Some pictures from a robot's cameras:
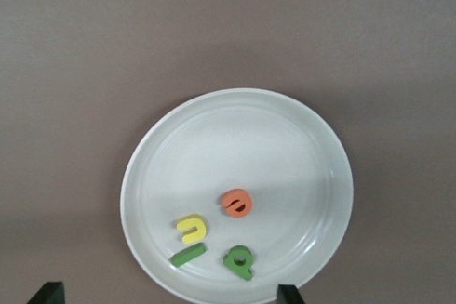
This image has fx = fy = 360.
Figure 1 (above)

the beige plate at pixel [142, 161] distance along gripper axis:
14 cm
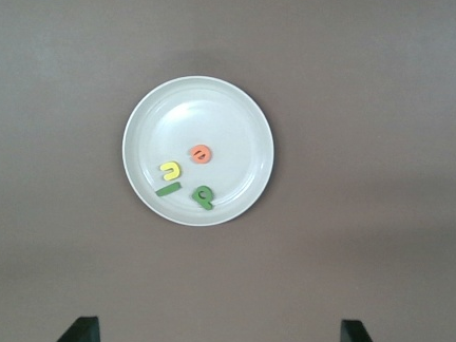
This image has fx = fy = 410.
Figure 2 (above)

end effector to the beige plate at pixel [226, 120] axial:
40 cm
